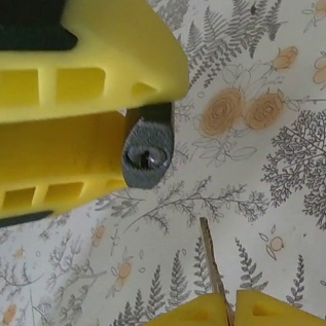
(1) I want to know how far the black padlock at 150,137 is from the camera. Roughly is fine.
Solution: Roughly 10 cm from the viewpoint.
